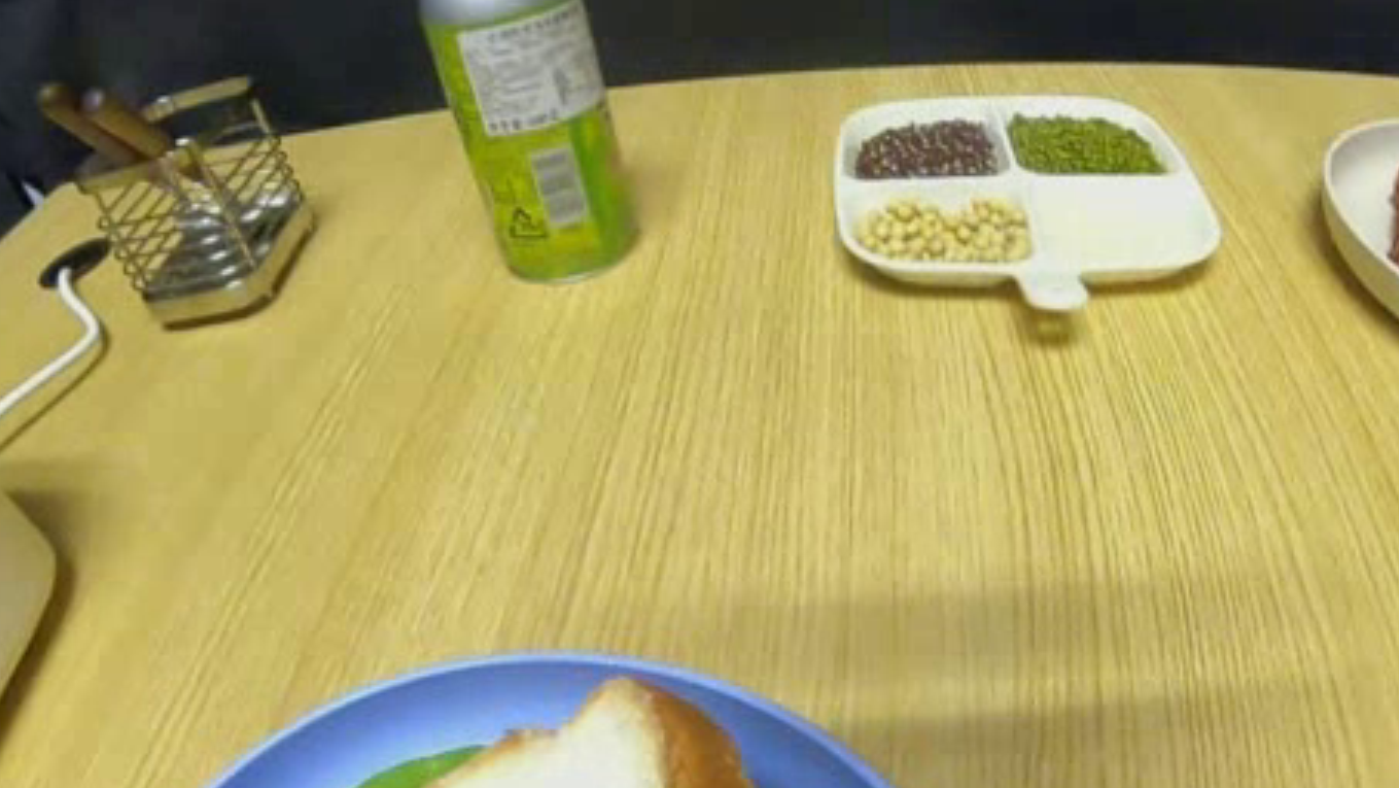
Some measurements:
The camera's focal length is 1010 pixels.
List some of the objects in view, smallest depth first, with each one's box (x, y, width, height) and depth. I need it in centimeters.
white divided tray: [834, 96, 386, 216], 38.5 cm
metal wire basket: [77, 77, 235, 251], 45.9 cm

